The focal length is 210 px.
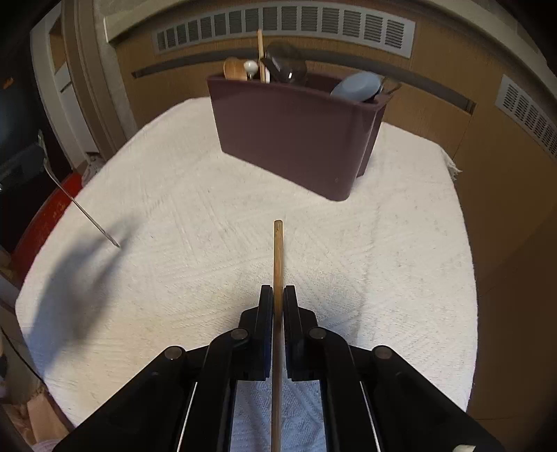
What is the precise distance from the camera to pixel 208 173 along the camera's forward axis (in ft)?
0.771

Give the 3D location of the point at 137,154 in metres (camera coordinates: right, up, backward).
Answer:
(-0.226, 0.132, -0.275)

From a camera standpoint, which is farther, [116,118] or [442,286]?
[116,118]

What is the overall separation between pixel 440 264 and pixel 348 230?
10.2 cm

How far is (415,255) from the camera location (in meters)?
0.169

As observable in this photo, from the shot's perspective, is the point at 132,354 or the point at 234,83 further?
the point at 234,83

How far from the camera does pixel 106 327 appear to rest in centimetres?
12.9

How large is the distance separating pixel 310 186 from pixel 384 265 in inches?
4.16

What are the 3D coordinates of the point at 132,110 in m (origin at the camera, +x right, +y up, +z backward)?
(-0.504, 0.439, -0.521)

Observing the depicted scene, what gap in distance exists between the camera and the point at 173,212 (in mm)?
201

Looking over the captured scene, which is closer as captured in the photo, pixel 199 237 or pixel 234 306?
pixel 234 306

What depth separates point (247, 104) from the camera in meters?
0.179

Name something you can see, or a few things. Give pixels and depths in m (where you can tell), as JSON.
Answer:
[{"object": "spoon", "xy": [81, 208]}, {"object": "wooden chopstick", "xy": [277, 264]}, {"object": "caddy", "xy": [296, 136], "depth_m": 0.181}]

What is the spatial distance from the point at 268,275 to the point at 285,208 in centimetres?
7.0

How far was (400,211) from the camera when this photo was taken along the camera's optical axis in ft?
0.654

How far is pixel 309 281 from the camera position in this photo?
0.521 feet

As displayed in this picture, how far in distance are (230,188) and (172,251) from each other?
9.0 centimetres

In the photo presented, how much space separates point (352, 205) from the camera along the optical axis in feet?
0.668
